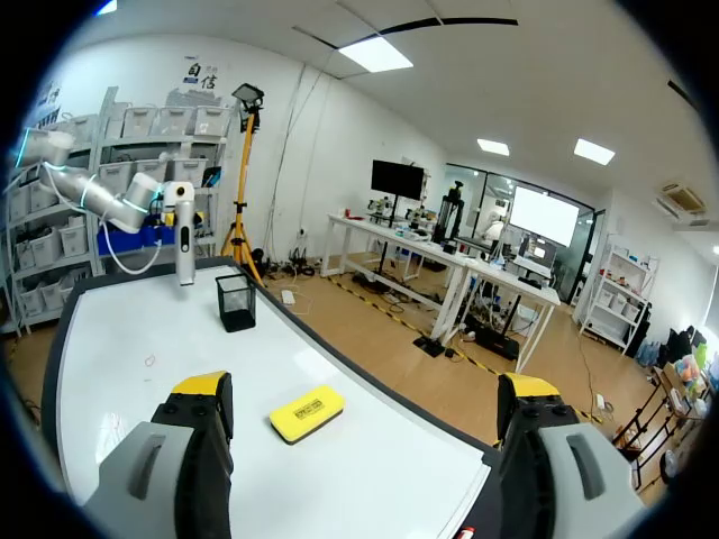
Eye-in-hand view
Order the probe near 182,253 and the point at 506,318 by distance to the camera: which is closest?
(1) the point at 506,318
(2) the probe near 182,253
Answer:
2
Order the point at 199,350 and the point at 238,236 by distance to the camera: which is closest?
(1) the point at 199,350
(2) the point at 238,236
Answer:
1
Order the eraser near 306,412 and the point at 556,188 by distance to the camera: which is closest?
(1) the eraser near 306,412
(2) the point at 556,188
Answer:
1
